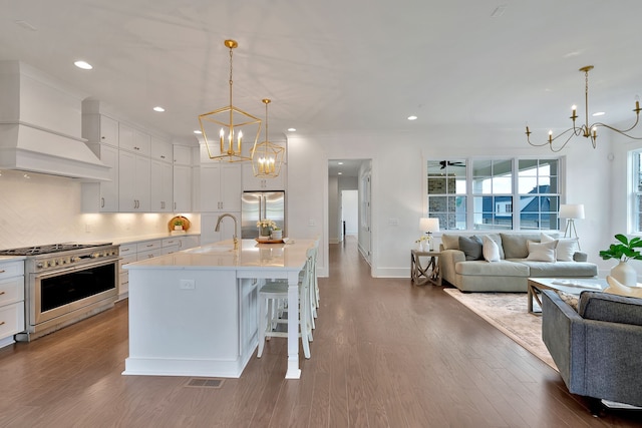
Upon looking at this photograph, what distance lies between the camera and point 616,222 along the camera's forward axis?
5.63m

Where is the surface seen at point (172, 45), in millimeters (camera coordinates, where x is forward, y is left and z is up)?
(2816, 1404, 1588)

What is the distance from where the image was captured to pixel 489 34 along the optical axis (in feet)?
8.84

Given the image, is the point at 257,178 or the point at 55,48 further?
the point at 257,178

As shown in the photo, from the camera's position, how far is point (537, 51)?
3.00 metres

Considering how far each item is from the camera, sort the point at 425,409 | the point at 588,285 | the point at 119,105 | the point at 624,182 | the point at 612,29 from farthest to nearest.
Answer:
the point at 624,182
the point at 119,105
the point at 588,285
the point at 612,29
the point at 425,409

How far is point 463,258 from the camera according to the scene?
16.5 feet

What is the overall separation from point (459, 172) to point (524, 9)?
3975 millimetres

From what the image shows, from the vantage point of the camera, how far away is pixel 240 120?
519 cm

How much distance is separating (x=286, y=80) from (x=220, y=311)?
2676 mm

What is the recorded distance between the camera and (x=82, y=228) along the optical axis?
174 inches

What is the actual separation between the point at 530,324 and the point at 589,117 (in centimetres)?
400

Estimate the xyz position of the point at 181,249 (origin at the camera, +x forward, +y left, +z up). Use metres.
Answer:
(5.88, 2.75, -0.69)

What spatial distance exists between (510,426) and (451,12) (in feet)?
9.70

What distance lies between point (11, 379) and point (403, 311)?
3.87m

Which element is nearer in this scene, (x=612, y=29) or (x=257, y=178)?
(x=612, y=29)

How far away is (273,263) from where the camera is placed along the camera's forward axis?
2.44 m

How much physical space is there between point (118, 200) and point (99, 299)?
156 centimetres

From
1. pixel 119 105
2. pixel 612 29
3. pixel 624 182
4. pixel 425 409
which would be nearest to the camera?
pixel 425 409

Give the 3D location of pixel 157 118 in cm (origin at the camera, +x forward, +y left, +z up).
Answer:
(494, 269, 157)

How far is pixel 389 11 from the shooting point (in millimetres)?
2373

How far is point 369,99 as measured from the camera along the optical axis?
4238 millimetres

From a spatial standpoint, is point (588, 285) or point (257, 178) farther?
point (257, 178)
